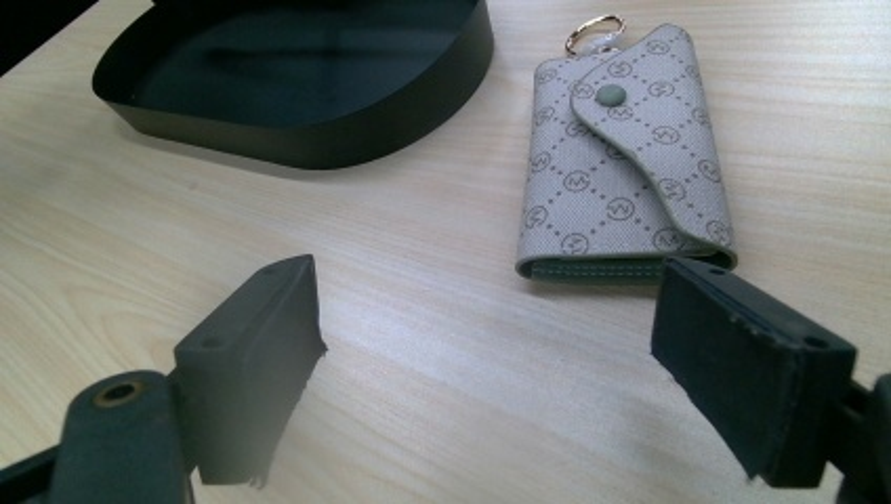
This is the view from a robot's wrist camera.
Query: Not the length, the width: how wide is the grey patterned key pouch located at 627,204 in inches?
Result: 2.4 inches.
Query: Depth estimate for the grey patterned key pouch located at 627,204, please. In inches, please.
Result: 5.7 inches.
